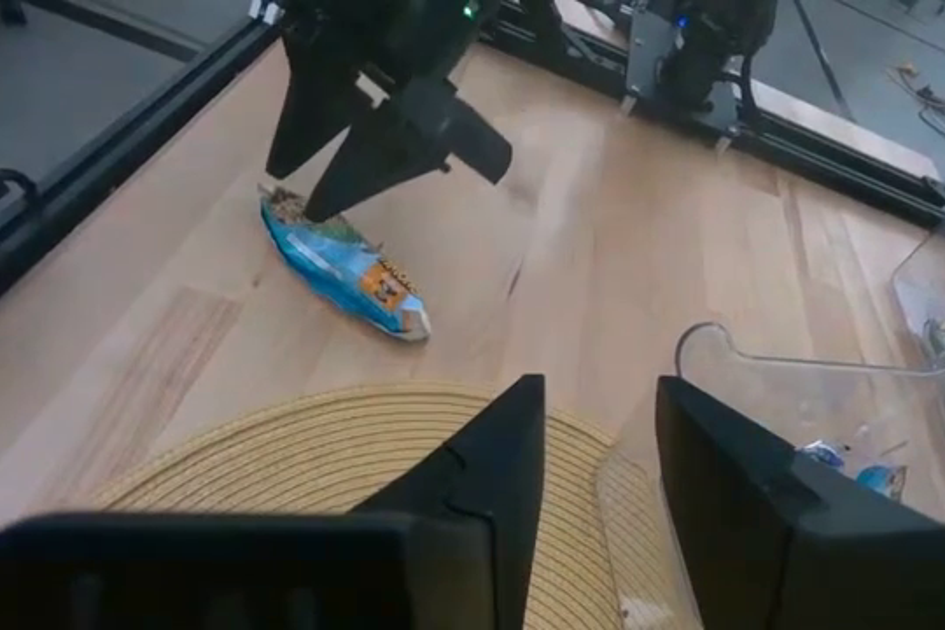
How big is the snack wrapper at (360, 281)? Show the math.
Actual size ≈ 12.4 cm
Endpoints: (261, 197), (427, 337)
Size in the image = √((427 − 261)² + (337 − 197)²) = 217 px
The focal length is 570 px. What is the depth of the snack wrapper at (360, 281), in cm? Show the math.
Distance = focal length × actual size / size in the image = 570 × 12.4 / 217 = 32.6 cm
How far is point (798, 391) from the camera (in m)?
0.404
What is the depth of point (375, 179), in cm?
29.6
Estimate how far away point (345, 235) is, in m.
0.319
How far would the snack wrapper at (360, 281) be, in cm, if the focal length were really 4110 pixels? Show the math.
Distance = focal length × actual size / size in the image = 4110 × 12.4 / 217 = 234.9 cm
